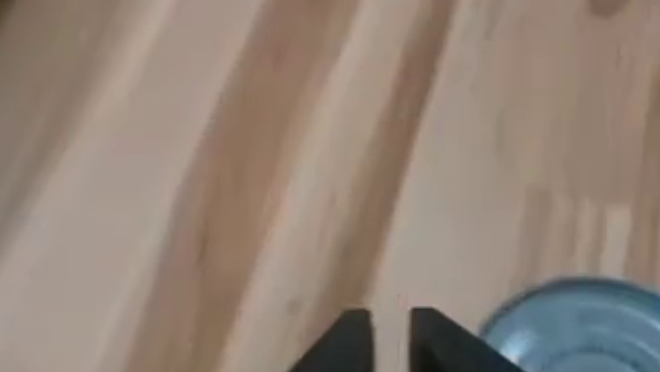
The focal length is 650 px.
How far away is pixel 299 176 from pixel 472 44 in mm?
98

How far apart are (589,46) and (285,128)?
0.136m

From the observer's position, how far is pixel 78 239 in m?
0.258

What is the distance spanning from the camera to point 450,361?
3.23 inches

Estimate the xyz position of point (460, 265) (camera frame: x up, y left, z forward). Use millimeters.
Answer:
(-30, -49, 239)

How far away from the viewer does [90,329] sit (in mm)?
239

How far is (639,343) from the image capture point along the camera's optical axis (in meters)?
0.187

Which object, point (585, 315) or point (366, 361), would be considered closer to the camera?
point (366, 361)

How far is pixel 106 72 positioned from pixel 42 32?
0.044 meters

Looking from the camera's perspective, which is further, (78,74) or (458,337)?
(78,74)

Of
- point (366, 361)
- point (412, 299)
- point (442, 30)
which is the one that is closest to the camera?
point (366, 361)

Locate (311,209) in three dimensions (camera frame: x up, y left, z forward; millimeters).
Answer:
(-10, 7, 255)

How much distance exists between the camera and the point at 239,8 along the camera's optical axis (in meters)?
0.309

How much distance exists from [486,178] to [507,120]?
1.14 inches

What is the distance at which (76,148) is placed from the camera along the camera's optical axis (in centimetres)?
27.9

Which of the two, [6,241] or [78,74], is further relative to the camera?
[78,74]

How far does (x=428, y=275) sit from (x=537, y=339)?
54 mm

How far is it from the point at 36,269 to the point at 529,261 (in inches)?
7.50

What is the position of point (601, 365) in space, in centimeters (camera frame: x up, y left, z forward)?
(-5.3, -8.0, 18.5)

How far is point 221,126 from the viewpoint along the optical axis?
27.8cm

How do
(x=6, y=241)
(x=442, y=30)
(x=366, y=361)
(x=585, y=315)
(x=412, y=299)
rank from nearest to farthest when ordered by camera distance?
(x=366, y=361)
(x=585, y=315)
(x=412, y=299)
(x=6, y=241)
(x=442, y=30)

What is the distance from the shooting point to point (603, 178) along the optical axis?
0.251 m

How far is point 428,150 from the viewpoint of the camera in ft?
0.863
